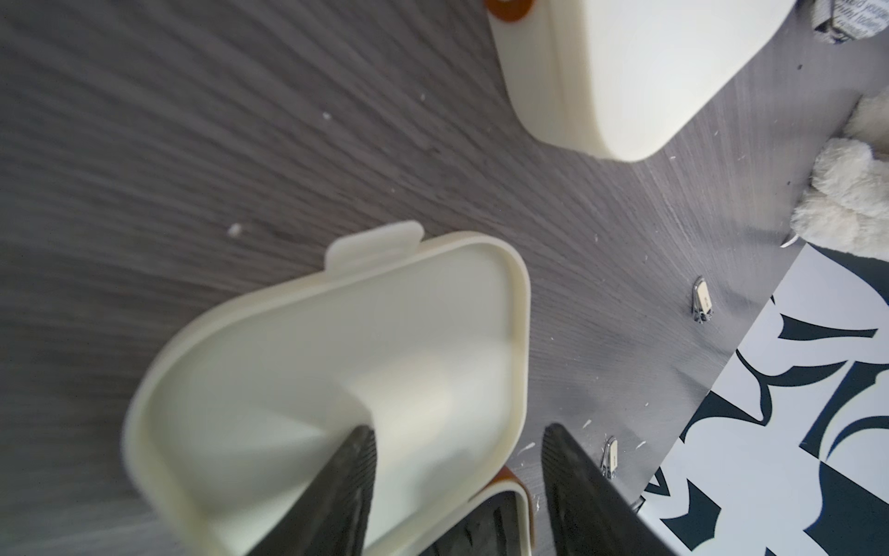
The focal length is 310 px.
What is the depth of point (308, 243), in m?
0.069
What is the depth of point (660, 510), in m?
0.628
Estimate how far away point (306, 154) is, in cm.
6.3
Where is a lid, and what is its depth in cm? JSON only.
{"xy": [387, 342], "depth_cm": 9.2}
